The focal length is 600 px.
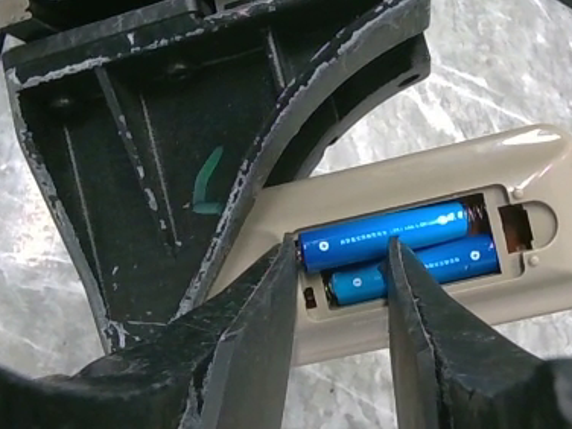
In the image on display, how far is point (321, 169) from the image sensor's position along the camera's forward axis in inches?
14.22

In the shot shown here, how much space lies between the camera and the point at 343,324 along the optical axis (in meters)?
0.156

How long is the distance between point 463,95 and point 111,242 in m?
0.299

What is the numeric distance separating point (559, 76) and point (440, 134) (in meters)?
0.111

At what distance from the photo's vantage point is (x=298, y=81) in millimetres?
133

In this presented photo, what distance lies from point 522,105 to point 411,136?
0.090 meters

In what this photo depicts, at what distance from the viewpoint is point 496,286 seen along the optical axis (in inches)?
5.86

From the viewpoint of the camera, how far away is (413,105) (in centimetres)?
38.2

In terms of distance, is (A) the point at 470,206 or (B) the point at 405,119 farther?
(B) the point at 405,119

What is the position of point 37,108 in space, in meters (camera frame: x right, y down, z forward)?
(-0.059, -0.025, 0.149)

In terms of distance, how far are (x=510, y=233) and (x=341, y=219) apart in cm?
4.4

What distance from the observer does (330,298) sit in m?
0.159

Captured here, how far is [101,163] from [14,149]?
0.670 feet

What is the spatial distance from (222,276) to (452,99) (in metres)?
0.278

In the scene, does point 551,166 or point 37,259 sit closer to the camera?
point 551,166

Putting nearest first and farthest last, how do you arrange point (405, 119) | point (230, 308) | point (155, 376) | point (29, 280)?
point (155, 376) < point (230, 308) < point (29, 280) < point (405, 119)

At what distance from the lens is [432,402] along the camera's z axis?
0.064 m

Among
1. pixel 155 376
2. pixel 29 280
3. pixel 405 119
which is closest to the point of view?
pixel 155 376

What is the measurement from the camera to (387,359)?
34.6 cm

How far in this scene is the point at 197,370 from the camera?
0.255 feet

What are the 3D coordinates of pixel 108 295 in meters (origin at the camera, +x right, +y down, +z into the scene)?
(-0.044, 0.020, 0.156)

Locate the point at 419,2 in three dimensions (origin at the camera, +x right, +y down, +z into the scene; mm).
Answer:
(30, -47, 129)

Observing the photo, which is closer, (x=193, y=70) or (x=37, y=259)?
(x=193, y=70)
